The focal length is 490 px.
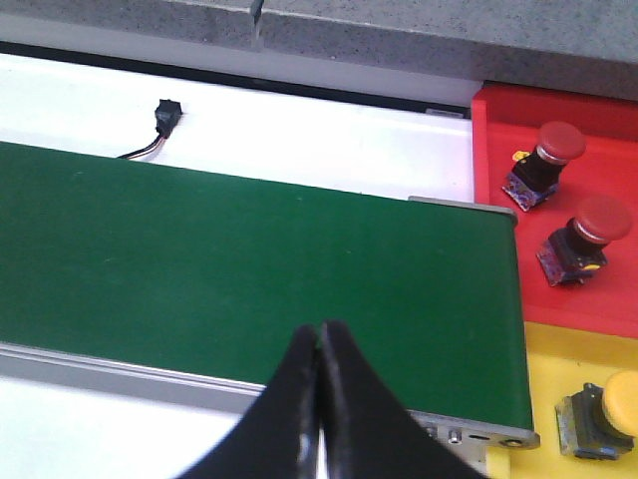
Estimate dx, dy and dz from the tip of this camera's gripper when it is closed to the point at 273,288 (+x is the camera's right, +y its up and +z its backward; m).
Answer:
(-0.030, -0.007, -0.197)

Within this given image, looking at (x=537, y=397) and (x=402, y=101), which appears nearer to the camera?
(x=537, y=397)

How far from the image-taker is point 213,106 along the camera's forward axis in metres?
0.507

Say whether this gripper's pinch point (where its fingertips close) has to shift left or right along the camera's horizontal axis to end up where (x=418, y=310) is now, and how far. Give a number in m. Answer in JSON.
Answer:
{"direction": "right", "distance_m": 0.061}

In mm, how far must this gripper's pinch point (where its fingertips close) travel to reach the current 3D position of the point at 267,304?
194

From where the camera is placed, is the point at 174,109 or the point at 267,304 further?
the point at 174,109

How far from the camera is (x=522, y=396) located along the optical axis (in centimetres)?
28.1

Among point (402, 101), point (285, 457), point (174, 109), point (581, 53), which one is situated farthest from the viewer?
point (402, 101)

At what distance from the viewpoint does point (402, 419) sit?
73mm

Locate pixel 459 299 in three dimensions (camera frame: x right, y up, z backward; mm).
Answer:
(91, -46, -314)

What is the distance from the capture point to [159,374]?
0.284 meters

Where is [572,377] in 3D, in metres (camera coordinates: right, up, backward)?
(0.185, -0.108, -0.356)

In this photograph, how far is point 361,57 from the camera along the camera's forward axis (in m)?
0.462

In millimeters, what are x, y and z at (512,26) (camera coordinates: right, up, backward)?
(176, 180, -443)

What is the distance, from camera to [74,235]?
0.330m

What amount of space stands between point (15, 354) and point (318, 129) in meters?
0.322

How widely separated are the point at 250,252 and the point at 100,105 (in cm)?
28.3

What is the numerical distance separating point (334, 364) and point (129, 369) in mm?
230

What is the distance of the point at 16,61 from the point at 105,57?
9.3 centimetres

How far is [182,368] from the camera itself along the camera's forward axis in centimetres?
28.3

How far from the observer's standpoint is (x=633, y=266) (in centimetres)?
41.5

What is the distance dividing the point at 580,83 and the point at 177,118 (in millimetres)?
379

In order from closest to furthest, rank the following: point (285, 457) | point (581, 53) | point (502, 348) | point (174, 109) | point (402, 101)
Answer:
point (285, 457), point (502, 348), point (581, 53), point (174, 109), point (402, 101)

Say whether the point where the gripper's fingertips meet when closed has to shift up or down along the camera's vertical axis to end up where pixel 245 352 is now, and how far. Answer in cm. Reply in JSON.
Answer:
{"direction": "down", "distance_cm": 4.1}

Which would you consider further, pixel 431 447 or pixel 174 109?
pixel 174 109

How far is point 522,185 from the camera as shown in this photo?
1.408ft

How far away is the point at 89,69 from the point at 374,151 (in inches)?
12.52
